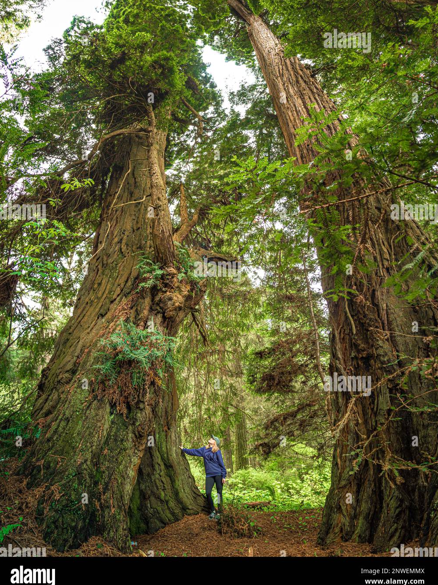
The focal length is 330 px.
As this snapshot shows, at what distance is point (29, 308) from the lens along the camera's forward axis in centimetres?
576

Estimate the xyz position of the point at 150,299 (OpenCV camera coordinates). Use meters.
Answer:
(-0.99, 0.09, 4.70)

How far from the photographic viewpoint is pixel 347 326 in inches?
154

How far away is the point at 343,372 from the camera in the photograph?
378cm

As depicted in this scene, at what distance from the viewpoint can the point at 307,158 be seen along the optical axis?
4.57 meters

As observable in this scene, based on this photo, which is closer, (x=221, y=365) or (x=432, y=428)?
(x=432, y=428)

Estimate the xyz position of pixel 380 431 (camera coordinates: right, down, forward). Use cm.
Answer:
(157, 135, 318)

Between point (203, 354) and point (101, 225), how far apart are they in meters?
3.27

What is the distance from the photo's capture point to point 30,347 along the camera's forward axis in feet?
19.9

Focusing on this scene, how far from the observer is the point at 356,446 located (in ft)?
11.3

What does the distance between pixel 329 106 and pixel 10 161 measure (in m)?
4.61

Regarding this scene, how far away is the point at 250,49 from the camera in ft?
28.8

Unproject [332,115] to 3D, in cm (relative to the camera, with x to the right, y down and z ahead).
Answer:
(77, -121, 222)

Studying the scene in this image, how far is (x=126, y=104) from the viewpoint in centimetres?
648

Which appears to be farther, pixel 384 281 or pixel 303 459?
pixel 303 459

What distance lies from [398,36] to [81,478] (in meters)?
7.06

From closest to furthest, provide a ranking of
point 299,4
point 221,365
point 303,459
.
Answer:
point 299,4
point 221,365
point 303,459

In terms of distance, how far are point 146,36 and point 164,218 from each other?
3575 millimetres

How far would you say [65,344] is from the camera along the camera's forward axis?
469 centimetres

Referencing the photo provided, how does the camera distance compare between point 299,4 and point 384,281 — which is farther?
point 299,4

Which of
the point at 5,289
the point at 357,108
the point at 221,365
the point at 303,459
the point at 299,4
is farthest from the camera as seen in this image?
the point at 303,459

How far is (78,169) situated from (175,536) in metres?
6.41
